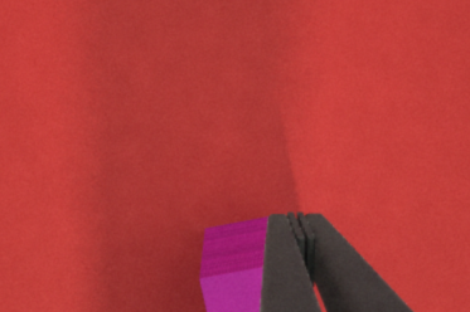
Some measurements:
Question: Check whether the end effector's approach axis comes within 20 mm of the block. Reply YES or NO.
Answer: NO

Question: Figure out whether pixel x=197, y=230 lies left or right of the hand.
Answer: Left!

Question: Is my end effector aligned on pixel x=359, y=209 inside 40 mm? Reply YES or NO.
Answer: NO

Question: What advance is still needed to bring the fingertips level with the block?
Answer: Something like 34 mm.

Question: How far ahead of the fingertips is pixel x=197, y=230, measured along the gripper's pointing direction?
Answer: That'd be 84 mm.

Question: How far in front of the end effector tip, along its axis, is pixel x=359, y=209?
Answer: Looks like 85 mm.

